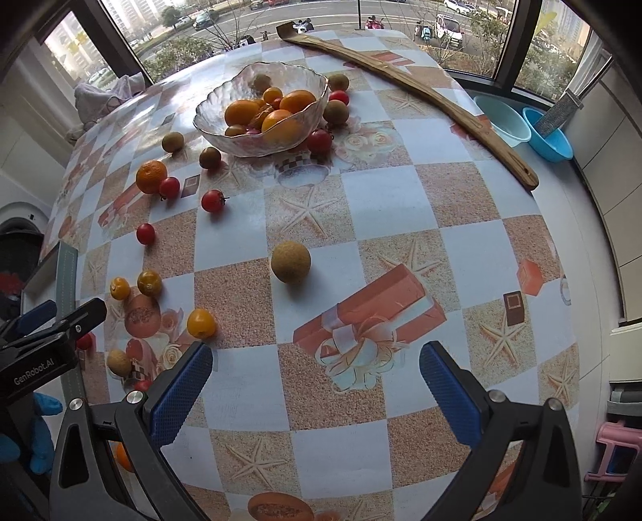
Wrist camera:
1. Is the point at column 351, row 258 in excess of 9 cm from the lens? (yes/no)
Yes
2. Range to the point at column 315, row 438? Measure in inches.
The camera is 5.6 in from the point at column 315, row 438.
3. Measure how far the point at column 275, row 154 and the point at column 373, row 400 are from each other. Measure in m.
I'd say 0.219 m.
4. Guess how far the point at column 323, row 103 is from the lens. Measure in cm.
Maybe 17.2 cm.
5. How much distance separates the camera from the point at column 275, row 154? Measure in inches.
8.2 in.
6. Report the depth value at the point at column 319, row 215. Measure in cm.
Maybe 18.5 cm.
